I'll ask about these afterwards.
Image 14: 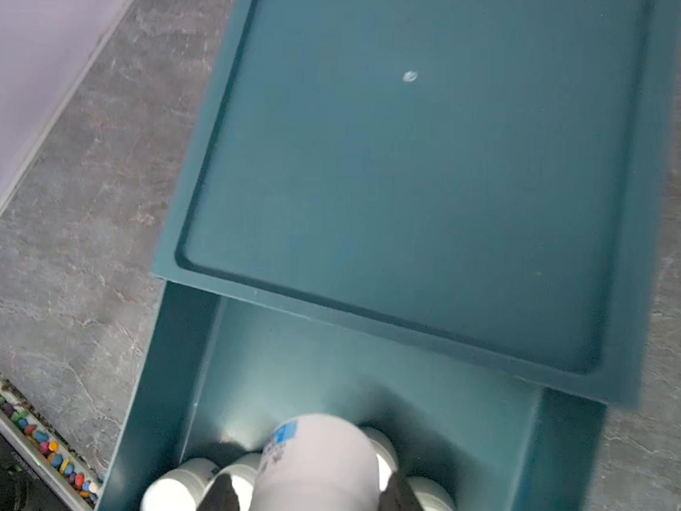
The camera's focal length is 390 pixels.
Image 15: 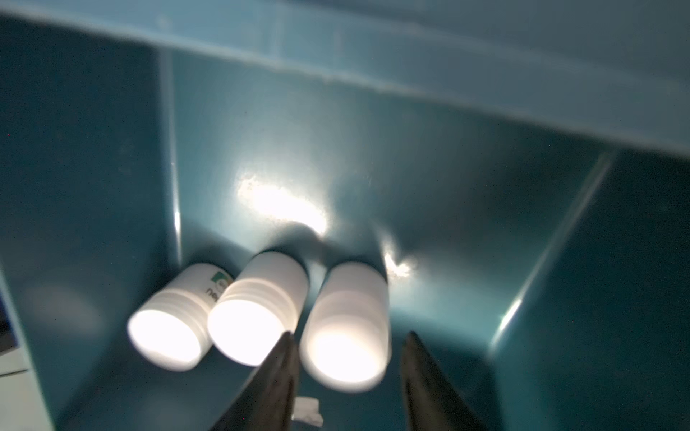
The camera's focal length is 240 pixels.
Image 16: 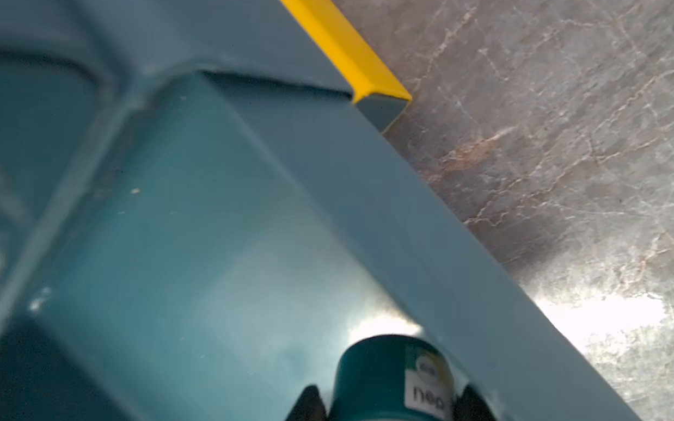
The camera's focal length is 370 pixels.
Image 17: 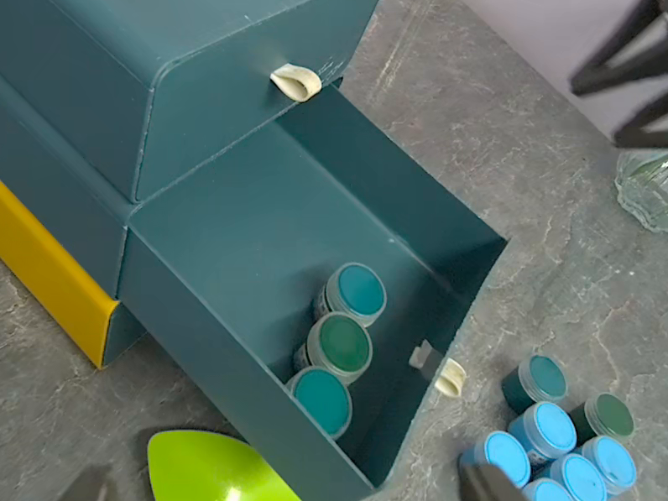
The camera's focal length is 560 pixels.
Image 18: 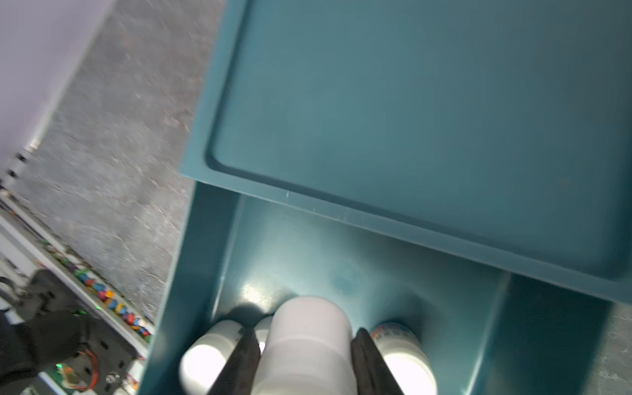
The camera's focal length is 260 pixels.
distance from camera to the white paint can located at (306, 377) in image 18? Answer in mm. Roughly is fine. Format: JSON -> {"estimate_mm": 64}
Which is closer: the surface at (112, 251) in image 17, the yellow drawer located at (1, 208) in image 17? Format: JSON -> {"estimate": "surface at (112, 251) in image 17"}
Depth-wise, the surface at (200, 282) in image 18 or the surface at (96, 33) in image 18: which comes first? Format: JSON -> {"estimate": "surface at (200, 282) in image 18"}
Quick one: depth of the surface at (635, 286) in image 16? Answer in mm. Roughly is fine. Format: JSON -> {"estimate_mm": 157}
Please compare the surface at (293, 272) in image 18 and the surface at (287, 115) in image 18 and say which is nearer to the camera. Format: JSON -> {"estimate": "surface at (287, 115) in image 18"}
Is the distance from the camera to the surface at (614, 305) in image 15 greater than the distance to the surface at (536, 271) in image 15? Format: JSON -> {"estimate": false}
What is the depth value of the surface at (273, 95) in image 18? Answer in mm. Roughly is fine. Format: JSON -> {"estimate_mm": 110}
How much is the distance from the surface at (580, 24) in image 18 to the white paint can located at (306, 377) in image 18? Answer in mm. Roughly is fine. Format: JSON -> {"estimate_mm": 146}
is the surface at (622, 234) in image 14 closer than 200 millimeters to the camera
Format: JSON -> {"estimate": true}
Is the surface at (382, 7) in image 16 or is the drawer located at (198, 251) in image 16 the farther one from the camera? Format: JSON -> {"estimate": "surface at (382, 7) in image 16"}
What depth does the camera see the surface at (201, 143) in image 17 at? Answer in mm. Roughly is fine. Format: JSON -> {"estimate_mm": 256}
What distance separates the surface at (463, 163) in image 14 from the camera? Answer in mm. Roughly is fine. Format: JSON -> {"estimate_mm": 156}
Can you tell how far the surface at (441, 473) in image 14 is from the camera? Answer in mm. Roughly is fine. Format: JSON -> {"estimate_mm": 198}
